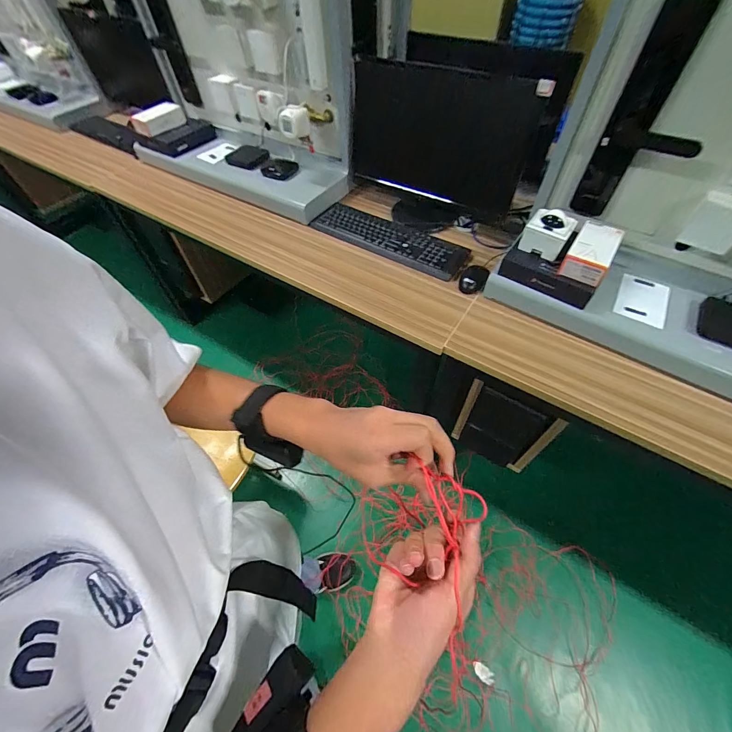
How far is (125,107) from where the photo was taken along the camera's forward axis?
5.058ft

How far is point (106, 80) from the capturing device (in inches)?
61.32

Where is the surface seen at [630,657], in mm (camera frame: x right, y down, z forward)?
(873, 956, 1139)

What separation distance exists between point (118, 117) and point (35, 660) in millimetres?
2114

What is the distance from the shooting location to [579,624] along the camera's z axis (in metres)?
1.086

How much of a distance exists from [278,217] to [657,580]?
5.654 ft

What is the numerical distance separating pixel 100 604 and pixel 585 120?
1.067 m

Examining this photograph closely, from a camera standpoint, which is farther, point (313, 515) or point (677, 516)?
point (313, 515)

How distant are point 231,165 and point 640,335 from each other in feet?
4.345

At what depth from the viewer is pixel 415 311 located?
84.9cm

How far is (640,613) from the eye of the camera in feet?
3.882

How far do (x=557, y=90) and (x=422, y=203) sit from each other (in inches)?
16.36

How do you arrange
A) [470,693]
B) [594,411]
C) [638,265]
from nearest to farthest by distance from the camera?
[594,411] → [638,265] → [470,693]

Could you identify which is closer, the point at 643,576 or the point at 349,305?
the point at 349,305

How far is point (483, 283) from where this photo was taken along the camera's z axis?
2.834 feet

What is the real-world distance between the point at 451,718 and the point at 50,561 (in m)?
1.224

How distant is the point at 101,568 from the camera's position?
0.201 metres

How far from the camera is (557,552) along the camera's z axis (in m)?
1.166

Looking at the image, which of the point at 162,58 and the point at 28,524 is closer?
the point at 28,524

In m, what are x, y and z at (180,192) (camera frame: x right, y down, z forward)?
(-0.682, -0.645, 1.251)

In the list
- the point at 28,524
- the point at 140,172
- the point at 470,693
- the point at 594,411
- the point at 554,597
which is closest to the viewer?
the point at 28,524

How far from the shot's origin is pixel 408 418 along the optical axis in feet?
0.963

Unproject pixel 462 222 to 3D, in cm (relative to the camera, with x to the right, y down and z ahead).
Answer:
(30.4, -45.3, 105.4)
